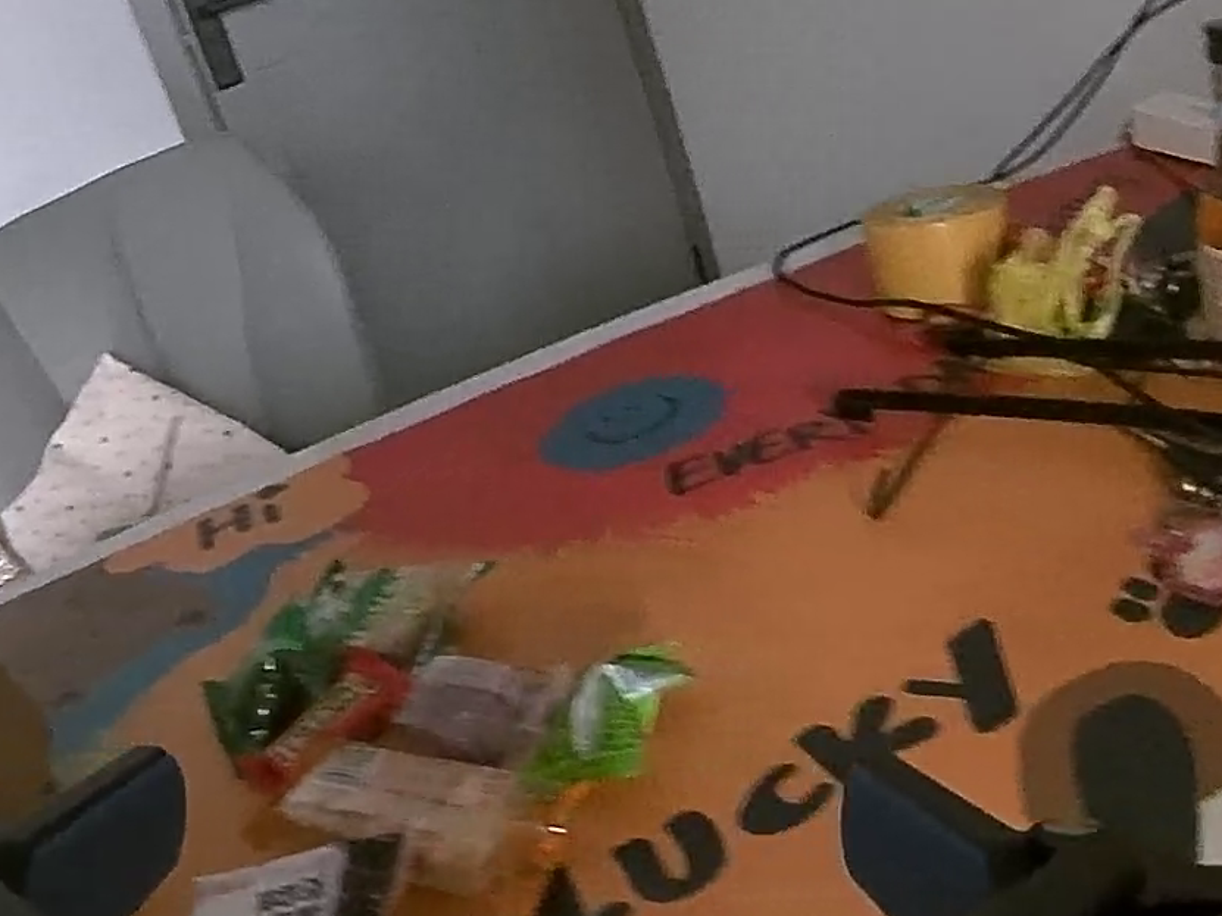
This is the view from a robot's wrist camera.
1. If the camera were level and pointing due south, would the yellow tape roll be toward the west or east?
west
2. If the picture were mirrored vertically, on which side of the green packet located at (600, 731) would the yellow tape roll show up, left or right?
right
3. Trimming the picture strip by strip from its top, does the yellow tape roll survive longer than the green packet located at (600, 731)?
no
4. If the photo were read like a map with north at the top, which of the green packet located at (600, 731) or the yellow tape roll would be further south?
the green packet
